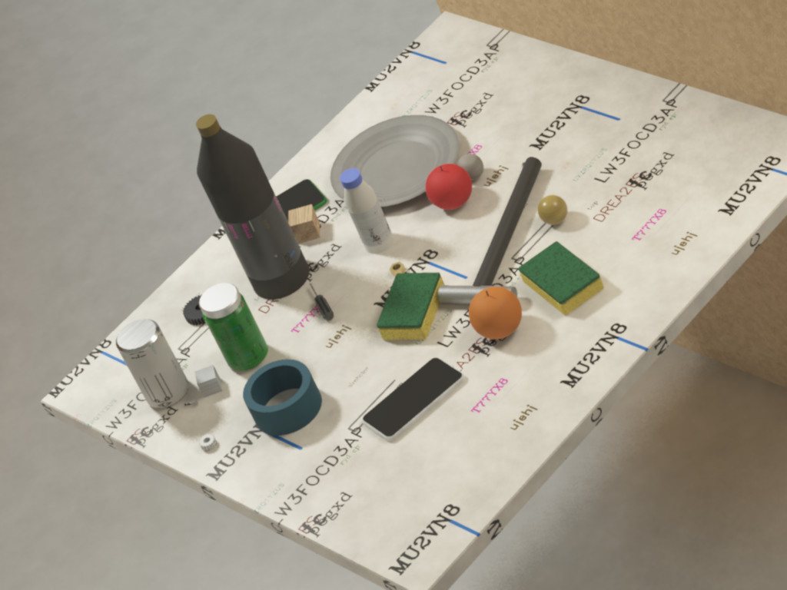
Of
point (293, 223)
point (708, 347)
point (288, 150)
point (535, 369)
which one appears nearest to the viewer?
point (535, 369)

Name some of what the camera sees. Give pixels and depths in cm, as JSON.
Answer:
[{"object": "jar", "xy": [233, 326], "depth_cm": 364.3}, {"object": "hammer", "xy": [497, 240], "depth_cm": 369.4}]

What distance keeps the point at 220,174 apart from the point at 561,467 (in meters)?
0.952

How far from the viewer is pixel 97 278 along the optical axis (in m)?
5.047

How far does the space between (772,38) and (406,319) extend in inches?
25.23

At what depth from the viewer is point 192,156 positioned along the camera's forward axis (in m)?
5.232

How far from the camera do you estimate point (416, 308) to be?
363.8cm

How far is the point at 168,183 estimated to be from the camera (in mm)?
5191

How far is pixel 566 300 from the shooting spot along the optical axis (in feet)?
11.688

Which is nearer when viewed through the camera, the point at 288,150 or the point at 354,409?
the point at 354,409

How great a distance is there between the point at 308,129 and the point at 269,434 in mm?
1663

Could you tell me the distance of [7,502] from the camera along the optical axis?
4.668 metres

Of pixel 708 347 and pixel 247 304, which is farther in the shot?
pixel 708 347

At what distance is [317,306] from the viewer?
12.276ft

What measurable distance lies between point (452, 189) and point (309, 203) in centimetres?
25.7

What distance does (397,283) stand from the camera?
3689mm

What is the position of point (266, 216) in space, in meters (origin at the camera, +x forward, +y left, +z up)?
(3.703, 0.181, 0.112)

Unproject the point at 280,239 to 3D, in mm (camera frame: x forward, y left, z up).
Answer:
(3736, 162, 80)
